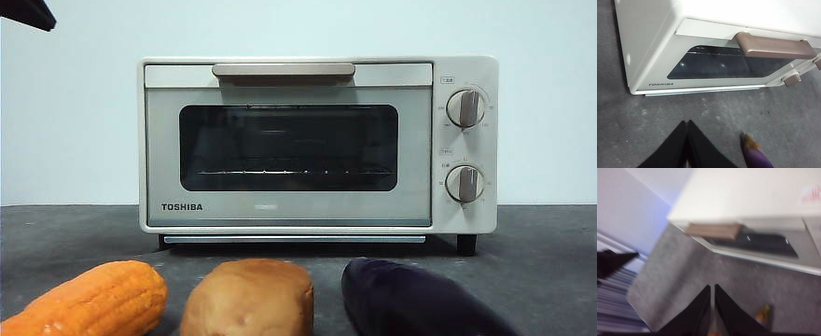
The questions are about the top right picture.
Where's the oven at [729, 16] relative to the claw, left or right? right
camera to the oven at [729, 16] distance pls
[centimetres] 20.7 cm
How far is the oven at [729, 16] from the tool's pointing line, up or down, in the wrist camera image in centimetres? up by 5.4 cm
